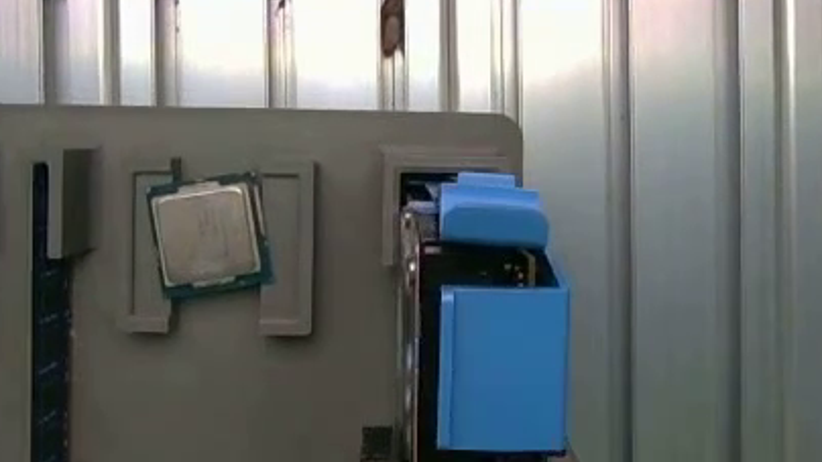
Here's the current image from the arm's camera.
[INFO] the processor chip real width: 3.5 cm
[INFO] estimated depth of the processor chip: 26.5 cm
